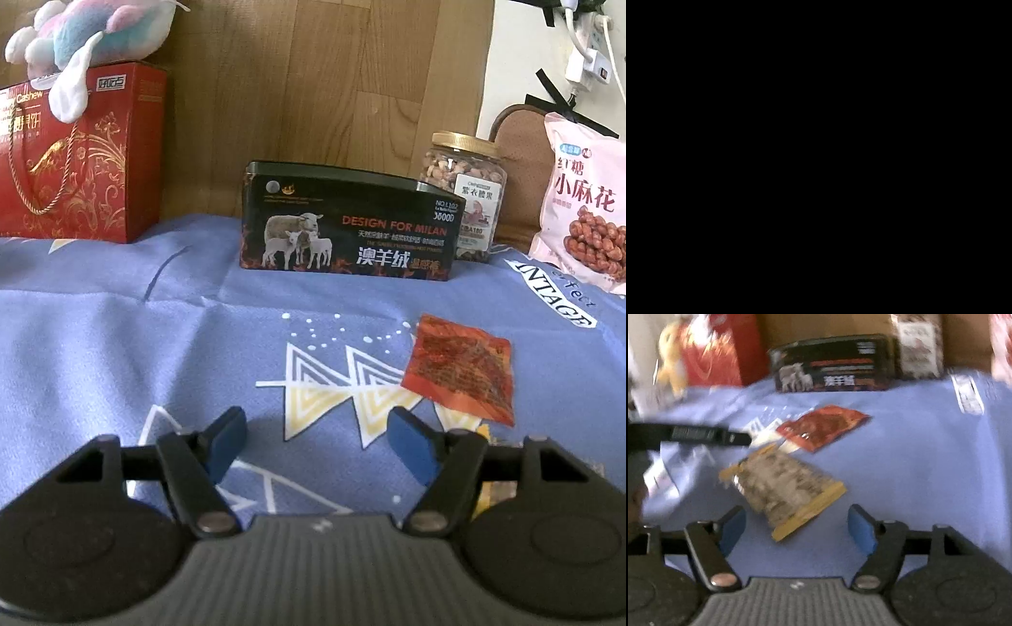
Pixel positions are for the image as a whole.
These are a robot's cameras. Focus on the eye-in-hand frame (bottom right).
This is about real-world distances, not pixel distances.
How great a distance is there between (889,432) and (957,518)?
12.3 centimetres

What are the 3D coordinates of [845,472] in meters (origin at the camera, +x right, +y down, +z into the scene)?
(0.022, 0.002, 0.204)

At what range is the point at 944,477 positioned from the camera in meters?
0.174

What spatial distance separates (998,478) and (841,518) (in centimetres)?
12.4

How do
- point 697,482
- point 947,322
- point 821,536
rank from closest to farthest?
point 821,536
point 697,482
point 947,322

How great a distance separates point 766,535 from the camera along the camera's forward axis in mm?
164

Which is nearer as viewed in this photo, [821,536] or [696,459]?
[821,536]

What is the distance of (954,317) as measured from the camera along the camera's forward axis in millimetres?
354

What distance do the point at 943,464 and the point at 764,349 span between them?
0.556 metres

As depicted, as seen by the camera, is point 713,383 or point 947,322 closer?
point 947,322

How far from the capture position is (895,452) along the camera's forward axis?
0.212 metres

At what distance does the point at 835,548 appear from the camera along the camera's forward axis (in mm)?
149

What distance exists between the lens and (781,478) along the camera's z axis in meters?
0.186

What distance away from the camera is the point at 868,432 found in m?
0.246

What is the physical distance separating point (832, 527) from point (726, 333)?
1.627 ft

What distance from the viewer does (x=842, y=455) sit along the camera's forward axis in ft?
0.733

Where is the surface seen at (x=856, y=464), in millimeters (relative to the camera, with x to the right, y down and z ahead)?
(32, -5, 210)
